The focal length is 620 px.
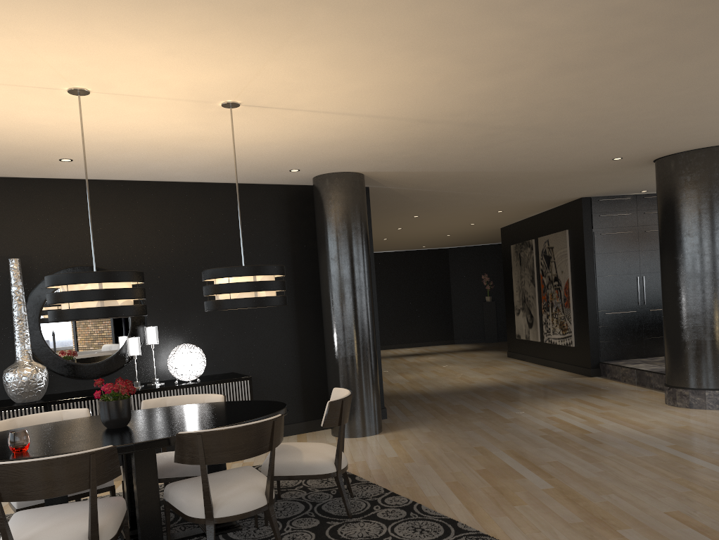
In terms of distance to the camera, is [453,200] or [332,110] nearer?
[332,110]

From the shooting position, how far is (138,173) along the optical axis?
587 centimetres

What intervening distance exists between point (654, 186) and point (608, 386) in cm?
296

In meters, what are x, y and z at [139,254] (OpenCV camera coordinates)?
(-2.14, -0.15, 6.09)

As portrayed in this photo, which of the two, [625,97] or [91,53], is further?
[625,97]

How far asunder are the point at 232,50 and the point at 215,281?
139 cm

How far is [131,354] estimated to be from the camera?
18.5 feet

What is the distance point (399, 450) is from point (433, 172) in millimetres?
2981

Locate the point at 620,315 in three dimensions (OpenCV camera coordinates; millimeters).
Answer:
(3981, 690, 9463)

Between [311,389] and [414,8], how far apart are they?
4.66 metres

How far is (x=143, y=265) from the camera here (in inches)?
240

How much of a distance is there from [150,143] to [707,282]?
5603 mm

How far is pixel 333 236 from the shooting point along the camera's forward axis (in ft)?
21.1

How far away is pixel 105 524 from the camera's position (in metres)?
2.97

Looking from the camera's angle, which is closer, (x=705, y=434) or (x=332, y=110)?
(x=332, y=110)

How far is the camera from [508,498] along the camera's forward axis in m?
4.09

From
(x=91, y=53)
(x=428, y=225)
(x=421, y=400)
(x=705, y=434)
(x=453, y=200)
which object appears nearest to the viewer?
(x=91, y=53)

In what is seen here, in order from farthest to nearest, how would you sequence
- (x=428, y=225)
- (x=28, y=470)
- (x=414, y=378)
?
1. (x=428, y=225)
2. (x=414, y=378)
3. (x=28, y=470)

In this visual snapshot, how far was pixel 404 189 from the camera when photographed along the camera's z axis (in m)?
7.76

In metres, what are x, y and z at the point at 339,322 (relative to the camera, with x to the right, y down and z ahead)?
(-0.21, 0.55, 6.39)

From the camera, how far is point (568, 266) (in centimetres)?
998

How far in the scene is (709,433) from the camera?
18.0 ft

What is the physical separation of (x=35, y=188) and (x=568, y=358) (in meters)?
8.08
